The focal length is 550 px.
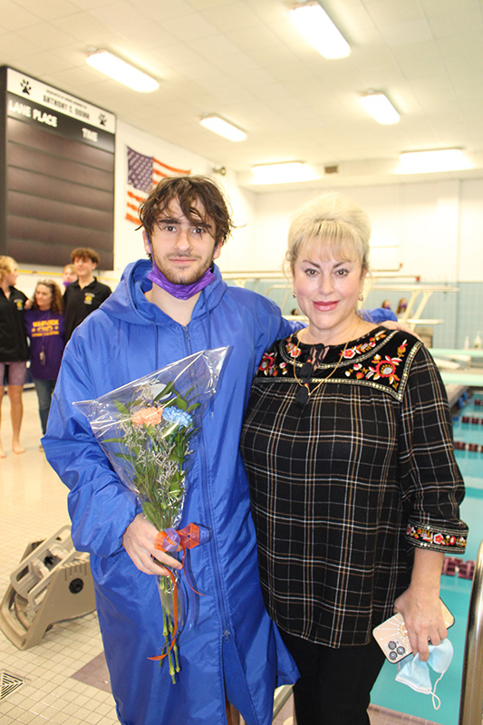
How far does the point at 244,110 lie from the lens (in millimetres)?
8609

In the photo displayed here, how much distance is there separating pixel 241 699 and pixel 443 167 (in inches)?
454

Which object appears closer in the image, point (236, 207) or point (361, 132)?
point (361, 132)

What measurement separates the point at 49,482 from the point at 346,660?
3609mm

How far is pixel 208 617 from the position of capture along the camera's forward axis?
1335mm

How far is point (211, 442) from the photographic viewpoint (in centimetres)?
137

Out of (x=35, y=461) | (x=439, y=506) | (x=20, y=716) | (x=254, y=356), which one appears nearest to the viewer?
(x=439, y=506)

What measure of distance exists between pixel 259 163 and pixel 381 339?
1131 cm

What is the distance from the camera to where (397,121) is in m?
8.91

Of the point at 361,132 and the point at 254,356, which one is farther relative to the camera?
the point at 361,132

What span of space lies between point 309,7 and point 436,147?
5.79 meters

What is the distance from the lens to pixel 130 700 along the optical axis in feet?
4.54

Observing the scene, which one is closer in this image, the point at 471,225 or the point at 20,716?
the point at 20,716

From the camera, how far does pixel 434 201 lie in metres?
12.2

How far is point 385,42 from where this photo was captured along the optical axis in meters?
6.26

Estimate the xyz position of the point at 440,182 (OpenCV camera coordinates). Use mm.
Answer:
(4352, -3926, 11945)

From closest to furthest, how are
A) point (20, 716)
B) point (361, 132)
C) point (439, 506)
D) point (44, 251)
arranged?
point (439, 506) < point (20, 716) < point (44, 251) < point (361, 132)

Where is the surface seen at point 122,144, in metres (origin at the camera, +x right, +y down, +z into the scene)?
(-1.99, -3.65, 9.16)

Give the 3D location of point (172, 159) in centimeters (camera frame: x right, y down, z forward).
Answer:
(-133, -391, 1055)

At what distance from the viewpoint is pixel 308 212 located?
140 centimetres

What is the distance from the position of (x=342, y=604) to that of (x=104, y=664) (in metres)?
1.51

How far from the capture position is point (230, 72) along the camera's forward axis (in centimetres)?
721

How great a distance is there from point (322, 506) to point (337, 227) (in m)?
0.68
